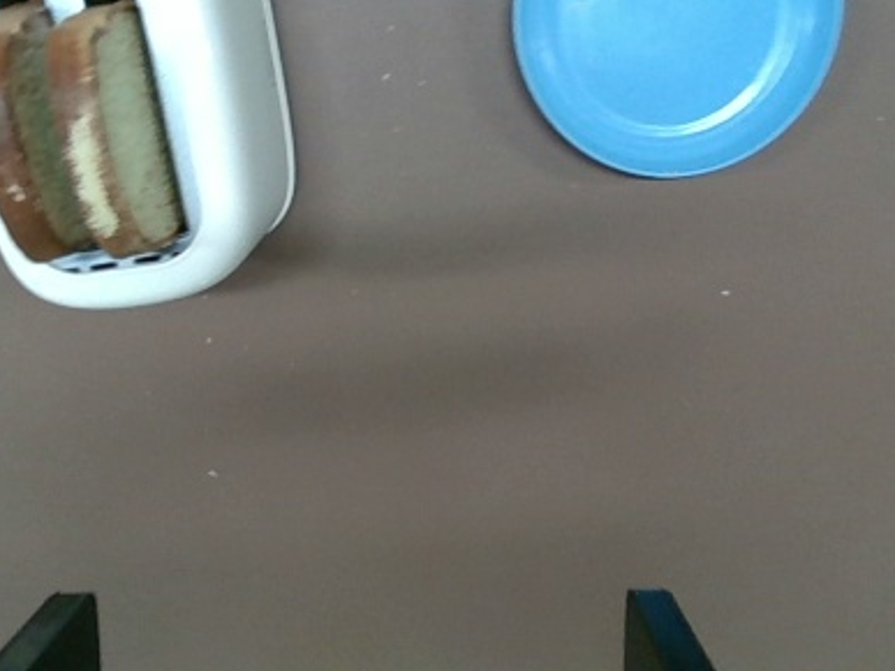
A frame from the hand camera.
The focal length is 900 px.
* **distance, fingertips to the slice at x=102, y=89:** 26.2 cm
